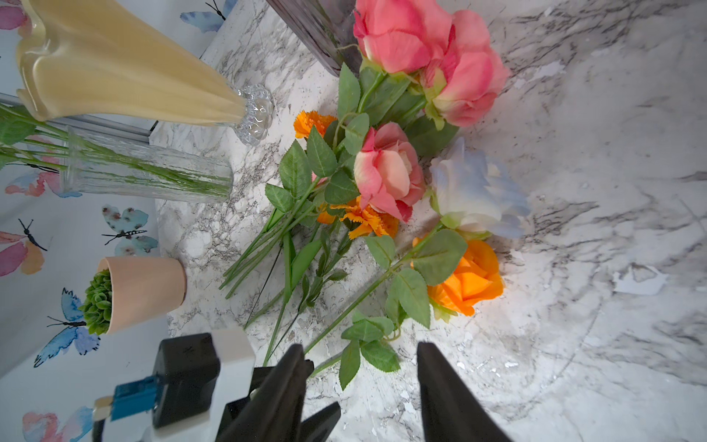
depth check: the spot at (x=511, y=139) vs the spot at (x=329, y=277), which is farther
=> the spot at (x=329, y=277)
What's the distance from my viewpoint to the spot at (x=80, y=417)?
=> 507 millimeters
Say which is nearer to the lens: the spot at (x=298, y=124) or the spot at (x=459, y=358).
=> the spot at (x=459, y=358)
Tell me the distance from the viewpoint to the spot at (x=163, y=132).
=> 631 millimeters
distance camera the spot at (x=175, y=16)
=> 473 millimeters
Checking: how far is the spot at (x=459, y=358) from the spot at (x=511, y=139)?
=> 186 millimeters
